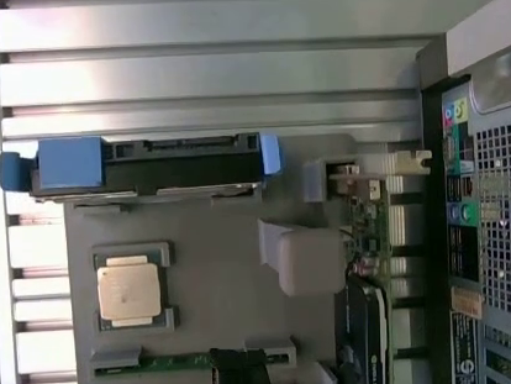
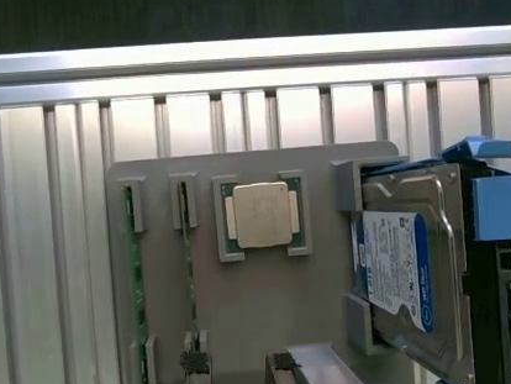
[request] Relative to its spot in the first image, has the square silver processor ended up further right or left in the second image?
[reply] right
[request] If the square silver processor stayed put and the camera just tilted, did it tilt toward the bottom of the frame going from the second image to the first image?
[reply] no
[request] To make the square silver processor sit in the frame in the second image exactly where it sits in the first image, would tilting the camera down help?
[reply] no
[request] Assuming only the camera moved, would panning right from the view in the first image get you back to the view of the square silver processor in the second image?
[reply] no
